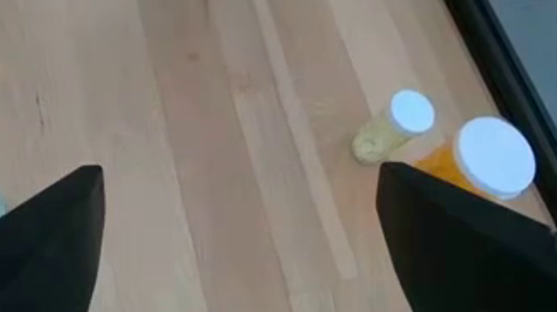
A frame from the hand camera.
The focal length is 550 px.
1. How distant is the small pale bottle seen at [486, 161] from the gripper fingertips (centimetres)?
Roughly 24.3 cm
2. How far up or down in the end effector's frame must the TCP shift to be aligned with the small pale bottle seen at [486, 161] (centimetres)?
Down by 8.4 cm
